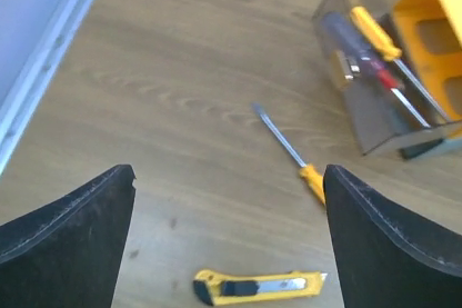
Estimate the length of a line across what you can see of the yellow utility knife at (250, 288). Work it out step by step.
Actual size ≈ 12.5 cm
Opposite edges: (193, 287), (320, 290)
Apparent size = √((320 − 193)² + (290 − 287)²) = 127 px
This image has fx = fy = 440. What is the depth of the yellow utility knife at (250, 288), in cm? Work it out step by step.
Depth = focal length × actual size ÷ apparent size = 440 × 12.5 ÷ 127 = 43.3 cm
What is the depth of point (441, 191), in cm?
51.1
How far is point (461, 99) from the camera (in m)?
0.466
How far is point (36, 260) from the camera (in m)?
0.082
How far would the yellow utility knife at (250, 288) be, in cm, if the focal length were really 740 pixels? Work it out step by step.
Depth = focal length × actual size ÷ apparent size = 740 × 12.5 ÷ 127 = 72.8 cm
